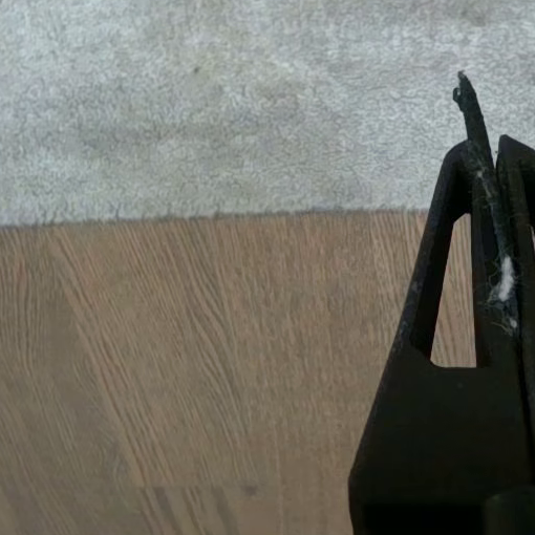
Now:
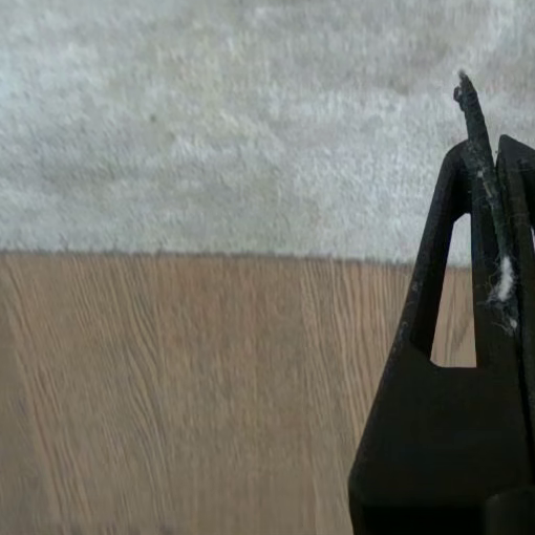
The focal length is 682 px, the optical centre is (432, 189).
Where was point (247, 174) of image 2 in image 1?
[306, 125]
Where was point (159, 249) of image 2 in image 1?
[217, 211]
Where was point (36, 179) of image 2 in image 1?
[76, 146]
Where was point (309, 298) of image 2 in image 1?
[382, 252]
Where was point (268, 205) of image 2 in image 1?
[332, 157]
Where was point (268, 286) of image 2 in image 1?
[336, 243]
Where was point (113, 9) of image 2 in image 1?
out of view
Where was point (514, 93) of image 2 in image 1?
out of view
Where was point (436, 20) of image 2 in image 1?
out of view
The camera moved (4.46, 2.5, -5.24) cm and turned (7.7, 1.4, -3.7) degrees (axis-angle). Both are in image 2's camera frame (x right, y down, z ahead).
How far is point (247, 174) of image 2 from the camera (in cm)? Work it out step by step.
In image 1: (306, 125)
Lens distortion: small
Without the rotation = (306, 125) rotated by (-7.7, -1.4, 3.7) degrees = (291, 208)
Parallax in x = 291 - 247 = 44 px
Pixels from centre = 291 - 432 = -141 px
Depth = (focal length * move right - pixels from centre * move ahead) / parallax = (682 * 4.46 - (-141) * (-5.24)) / 44 = (3041.72 - 738.84) / 44 = 2302.88 / 44 = 52.3 cm
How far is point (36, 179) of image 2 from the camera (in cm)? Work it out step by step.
In image 1: (76, 146)
Lens distortion: small
Without the rotation = (76, 146) rotated by (-7.7, -1.4, 3.7) degrees = (56, 214)
Parallax in y = 214 - 179 = 35 px
Pixels from centre = 214 - 189 = 25 px
Depth = (focal length * move down - pixels from centre * move ahead) / parallax = (682 * 2.5 - 25 * (-5.24)) / 35 = (1705 - (-131)) / 35 = 1836 / 35 = 52.5 cm
